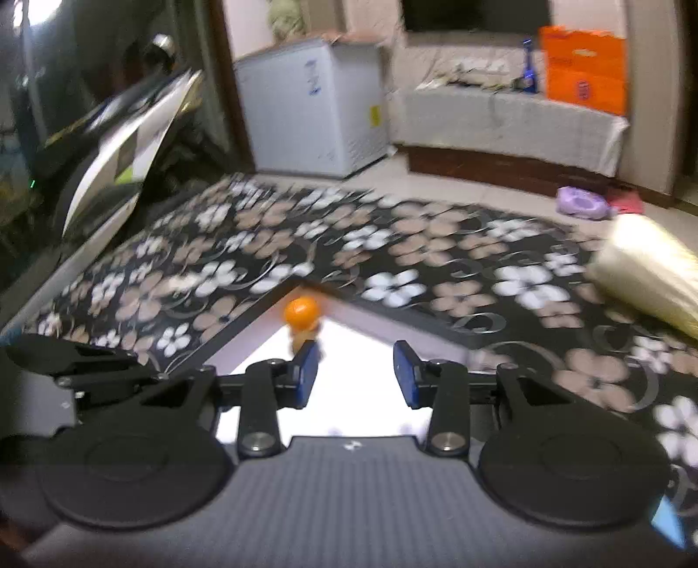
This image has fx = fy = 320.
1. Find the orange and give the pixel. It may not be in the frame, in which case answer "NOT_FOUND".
x=302, y=310
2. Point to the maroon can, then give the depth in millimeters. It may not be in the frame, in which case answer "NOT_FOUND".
NOT_FOUND
